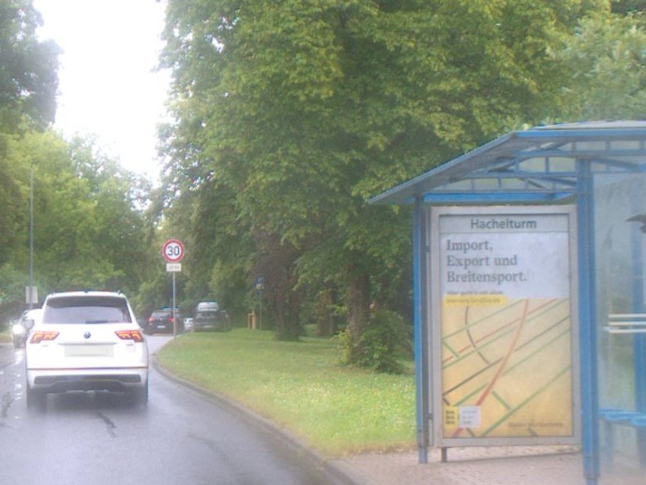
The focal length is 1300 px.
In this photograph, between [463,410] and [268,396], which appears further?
[268,396]

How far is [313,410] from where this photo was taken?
1544 cm

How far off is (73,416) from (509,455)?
7467 millimetres

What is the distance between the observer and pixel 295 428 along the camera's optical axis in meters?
14.4

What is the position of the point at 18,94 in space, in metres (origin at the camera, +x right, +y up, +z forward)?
(-11.11, 5.17, 47.03)

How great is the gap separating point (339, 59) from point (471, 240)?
481 inches

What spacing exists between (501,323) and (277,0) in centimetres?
1466

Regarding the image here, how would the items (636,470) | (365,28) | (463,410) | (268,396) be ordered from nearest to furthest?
(636,470) < (463,410) < (268,396) < (365,28)

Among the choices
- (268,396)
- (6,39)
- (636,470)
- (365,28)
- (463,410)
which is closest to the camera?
(636,470)

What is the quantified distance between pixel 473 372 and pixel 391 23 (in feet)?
43.7

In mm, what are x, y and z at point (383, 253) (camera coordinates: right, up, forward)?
(1164, -210, 25735)

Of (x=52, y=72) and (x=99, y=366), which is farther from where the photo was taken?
(x=52, y=72)

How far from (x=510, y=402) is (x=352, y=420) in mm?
2669

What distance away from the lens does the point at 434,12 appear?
78.9ft

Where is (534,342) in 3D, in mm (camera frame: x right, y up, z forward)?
(1839, -841, 11666)

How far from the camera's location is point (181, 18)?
85.9 feet

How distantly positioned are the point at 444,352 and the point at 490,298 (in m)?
0.61

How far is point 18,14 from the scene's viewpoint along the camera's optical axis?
44.4m

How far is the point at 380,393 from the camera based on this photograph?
58.3 feet

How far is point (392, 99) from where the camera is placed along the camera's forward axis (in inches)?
958

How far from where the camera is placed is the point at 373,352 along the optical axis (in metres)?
25.9

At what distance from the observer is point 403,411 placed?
15249 millimetres

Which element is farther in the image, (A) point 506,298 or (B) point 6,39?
(B) point 6,39
